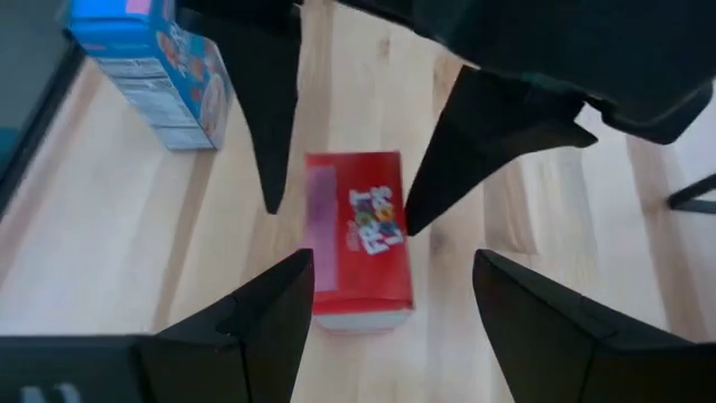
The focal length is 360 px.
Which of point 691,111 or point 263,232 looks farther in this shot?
point 263,232

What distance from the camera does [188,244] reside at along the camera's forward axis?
0.27 m

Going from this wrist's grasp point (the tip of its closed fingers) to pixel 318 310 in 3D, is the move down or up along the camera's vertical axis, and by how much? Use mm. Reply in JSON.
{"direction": "down", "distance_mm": 23}

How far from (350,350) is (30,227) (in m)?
0.26

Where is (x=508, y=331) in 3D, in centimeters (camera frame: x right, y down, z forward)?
(3.4, 3.0, 8.5)

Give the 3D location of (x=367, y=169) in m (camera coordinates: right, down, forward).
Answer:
(0.002, -0.016, 0.164)

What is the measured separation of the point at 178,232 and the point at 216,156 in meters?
0.07

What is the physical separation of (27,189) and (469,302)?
35.3 cm

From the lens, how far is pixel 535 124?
11.7cm

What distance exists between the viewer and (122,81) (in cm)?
22.4

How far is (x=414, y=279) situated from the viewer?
26.8 centimetres

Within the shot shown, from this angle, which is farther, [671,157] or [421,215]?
[671,157]

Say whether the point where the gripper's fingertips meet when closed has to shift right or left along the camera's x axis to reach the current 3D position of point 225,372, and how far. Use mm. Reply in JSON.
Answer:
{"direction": "left", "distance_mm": 31}

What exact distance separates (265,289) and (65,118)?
0.35m

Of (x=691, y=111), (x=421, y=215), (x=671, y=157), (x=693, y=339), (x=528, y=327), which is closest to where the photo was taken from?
(x=528, y=327)

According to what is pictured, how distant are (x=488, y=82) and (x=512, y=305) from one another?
0.300ft

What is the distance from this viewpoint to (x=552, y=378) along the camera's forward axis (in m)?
0.07

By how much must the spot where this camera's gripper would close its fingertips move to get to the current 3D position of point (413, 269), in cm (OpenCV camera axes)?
(2.6, 3.0, 16.2)

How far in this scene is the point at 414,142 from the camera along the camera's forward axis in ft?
1.03

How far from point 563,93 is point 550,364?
9.3 cm

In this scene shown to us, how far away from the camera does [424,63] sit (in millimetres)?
352

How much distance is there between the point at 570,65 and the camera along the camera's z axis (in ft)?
0.21

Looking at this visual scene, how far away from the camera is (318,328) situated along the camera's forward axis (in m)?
0.25

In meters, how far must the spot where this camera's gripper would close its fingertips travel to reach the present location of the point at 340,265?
0.04

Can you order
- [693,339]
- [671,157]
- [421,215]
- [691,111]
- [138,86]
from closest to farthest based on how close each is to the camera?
[691,111]
[421,215]
[138,86]
[693,339]
[671,157]

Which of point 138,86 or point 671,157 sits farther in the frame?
point 671,157

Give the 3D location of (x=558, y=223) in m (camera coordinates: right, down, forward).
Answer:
(0.157, 0.015, 0.290)
